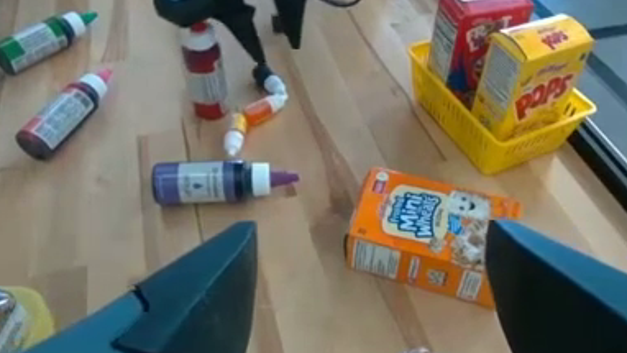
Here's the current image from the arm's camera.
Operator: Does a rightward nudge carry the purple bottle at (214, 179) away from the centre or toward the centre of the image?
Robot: Toward the centre.
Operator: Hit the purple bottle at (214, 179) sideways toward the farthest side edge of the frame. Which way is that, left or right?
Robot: Right.
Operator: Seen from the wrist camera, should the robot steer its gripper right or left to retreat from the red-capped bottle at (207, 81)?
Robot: Right.
